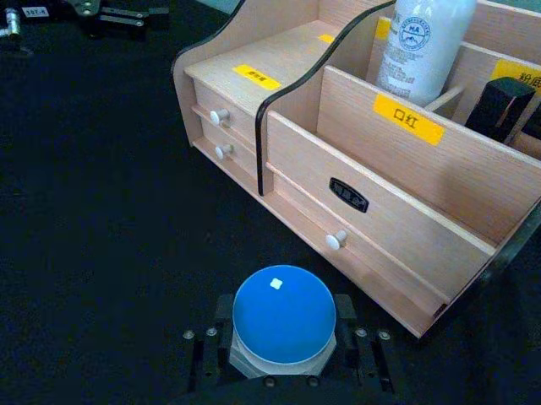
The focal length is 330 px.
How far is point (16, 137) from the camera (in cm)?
36.1
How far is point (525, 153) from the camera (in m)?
0.189
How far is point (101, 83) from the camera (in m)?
0.442
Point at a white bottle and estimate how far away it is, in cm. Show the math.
Location: (428, 29)
Edges: (391, 30), (456, 56)
Size in the image = √((456 − 391)² + (56 − 30)²) = 70 px
Physical size ≈ 4.3 cm
Distance = focal length × physical size ÷ size in the image = 330 × 4.3 ÷ 70 = 20.3 cm
